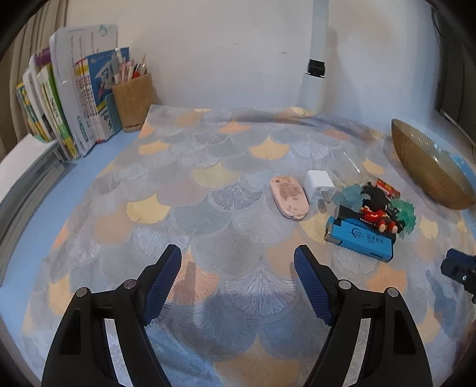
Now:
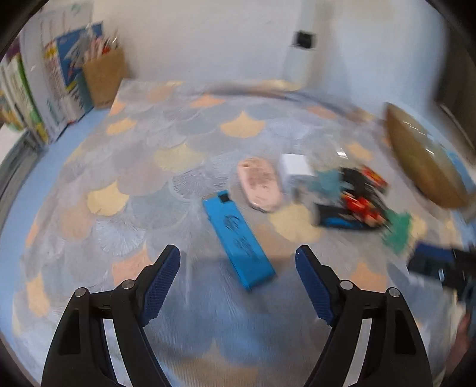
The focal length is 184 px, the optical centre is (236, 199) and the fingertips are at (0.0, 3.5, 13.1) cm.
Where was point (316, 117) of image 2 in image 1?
[332, 139]
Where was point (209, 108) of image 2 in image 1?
[237, 133]
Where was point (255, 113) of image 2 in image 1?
[279, 137]
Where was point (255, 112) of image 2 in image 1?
[279, 136]
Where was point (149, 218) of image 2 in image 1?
[192, 226]
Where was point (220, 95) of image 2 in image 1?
[246, 122]
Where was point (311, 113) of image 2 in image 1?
[327, 135]
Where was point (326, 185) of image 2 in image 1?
[349, 197]
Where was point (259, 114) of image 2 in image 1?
[283, 138]
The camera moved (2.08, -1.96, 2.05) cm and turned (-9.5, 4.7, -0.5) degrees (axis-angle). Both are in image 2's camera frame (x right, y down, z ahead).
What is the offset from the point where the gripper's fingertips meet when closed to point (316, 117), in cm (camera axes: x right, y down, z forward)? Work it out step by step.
In image 1: (332, 139)
Lens distortion: too large to triangulate
Estimated depth ~ 24.2 cm
Right of the camera ~ 12.2 cm
Down from the camera ~ -12.5 cm
Offset = (right, down, depth) - fingertips = (12.2, -12.5, 24.2) - (0.0, 3.5, 13.1) = (12.2, -16.0, 11.1) cm
Would the fingertips close on that exact spot? no
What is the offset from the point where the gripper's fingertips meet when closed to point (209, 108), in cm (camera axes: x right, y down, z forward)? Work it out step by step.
In image 1: (237, 133)
Lens distortion: too large to triangulate
Estimated depth ~ 25.1 cm
Right of the camera ~ -4.0 cm
Down from the camera ~ -13.7 cm
Offset = (right, down, depth) - fingertips = (-4.0, -13.7, 25.1) - (0.0, 3.5, 13.1) = (-4.0, -17.2, 12.0) cm
Would the fingertips close on that exact spot? no
